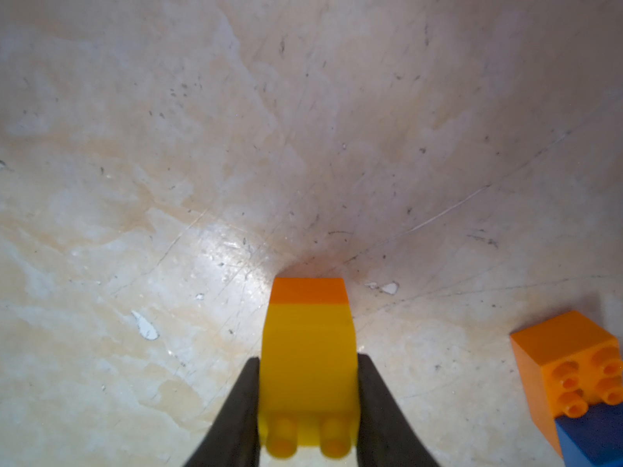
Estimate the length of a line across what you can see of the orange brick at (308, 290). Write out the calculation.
Actual size ≈ 3.0 cm
Edge pixels: (272, 290), (346, 291)
Apparent size = √((346 - 272)² + (291 - 290)²) = 74 px
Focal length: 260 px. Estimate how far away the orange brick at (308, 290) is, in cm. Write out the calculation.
Distance from the camera = focal length × actual size / apparent size = 260 × 3.0 / 74 = 10.5 cm
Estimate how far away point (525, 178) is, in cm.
10.5
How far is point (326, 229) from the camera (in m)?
0.111
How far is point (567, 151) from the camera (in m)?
0.102
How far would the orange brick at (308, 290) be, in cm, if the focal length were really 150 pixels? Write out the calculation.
Distance from the camera = focal length × actual size / apparent size = 150 × 3.0 / 74 = 6.1 cm
